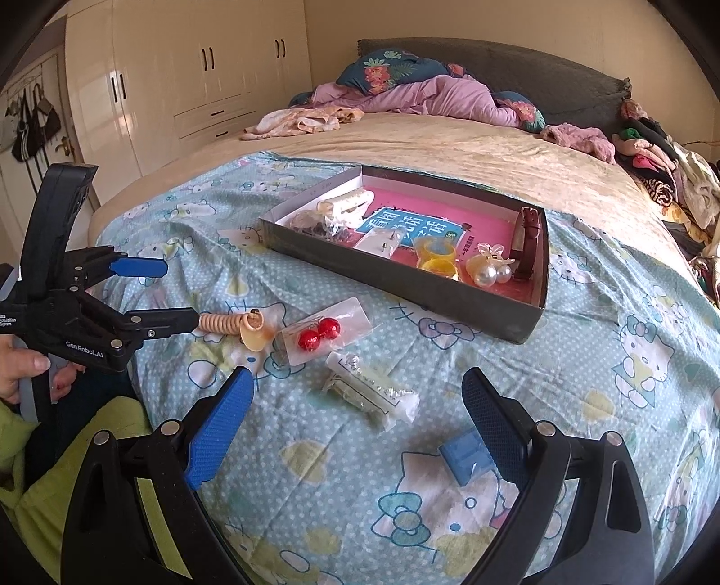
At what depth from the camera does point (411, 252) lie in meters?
0.290

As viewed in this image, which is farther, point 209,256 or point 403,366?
point 209,256

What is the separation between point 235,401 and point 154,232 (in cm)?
45.6

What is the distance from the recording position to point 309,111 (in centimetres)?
100.5

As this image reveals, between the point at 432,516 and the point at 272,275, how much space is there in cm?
25.1

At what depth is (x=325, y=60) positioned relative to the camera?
2.032 meters

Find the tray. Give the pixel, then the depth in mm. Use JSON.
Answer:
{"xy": [405, 281], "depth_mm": 228}

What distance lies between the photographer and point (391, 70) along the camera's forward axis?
1.079 meters

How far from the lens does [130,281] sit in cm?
29.9

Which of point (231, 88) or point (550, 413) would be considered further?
point (231, 88)

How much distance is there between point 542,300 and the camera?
182 mm

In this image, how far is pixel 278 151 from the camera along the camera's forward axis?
71.1 centimetres

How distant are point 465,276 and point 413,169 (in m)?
0.316

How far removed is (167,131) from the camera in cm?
145.8

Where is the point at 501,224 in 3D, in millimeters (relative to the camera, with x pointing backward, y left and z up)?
(-336, -198, 98)

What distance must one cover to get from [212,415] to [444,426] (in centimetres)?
14.6

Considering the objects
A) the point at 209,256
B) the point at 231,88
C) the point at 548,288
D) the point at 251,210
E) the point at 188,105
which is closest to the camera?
the point at 548,288

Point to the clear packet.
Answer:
[373, 391]

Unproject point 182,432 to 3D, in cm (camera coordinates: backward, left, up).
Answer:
(-6.8, 5.6, -4.4)
